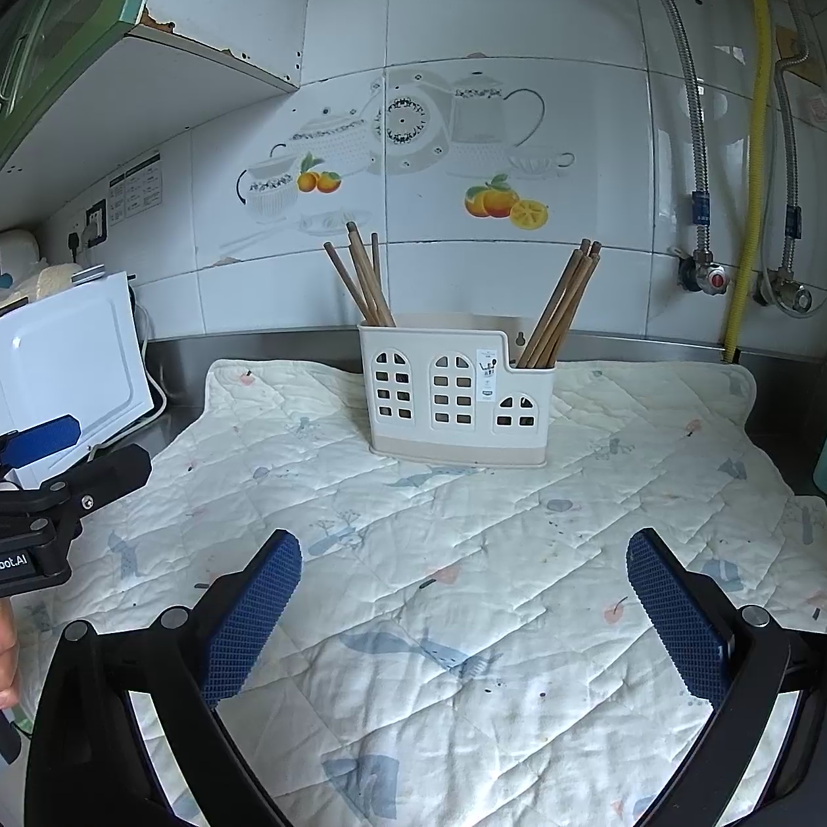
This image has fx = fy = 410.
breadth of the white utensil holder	0.186m.
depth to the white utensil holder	0.391m.
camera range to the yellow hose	0.296m.
